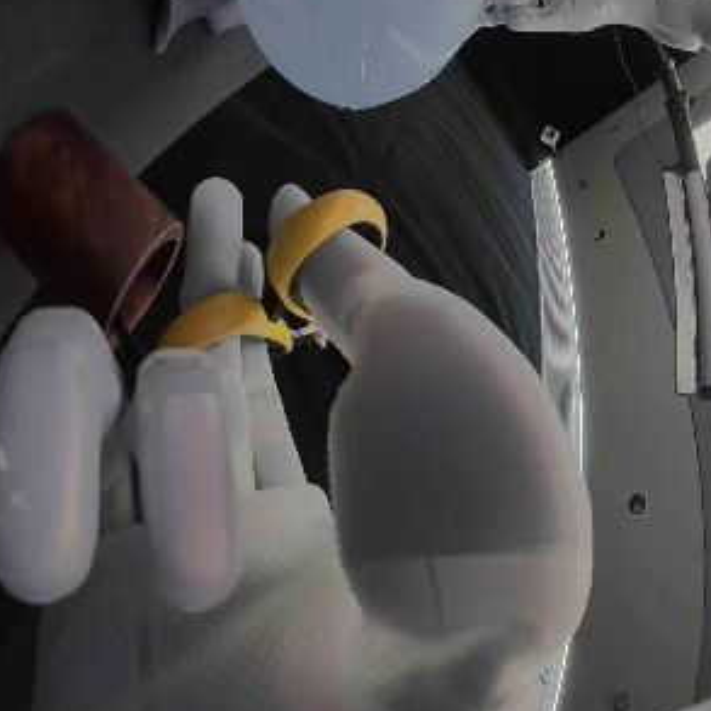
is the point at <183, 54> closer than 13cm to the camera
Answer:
Nope.
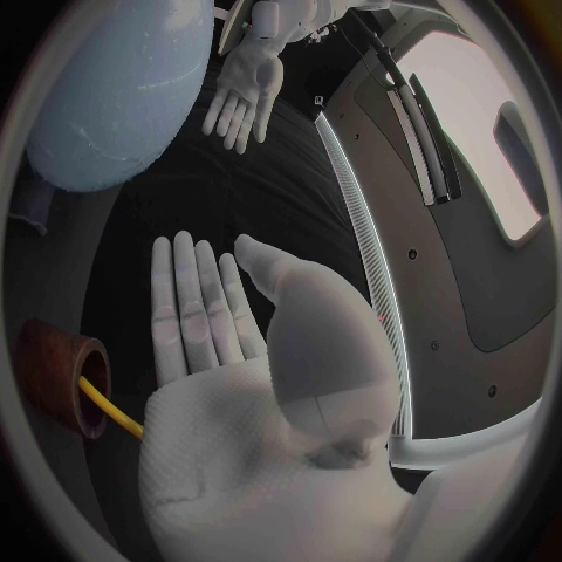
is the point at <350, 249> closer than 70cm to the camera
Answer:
Nope.
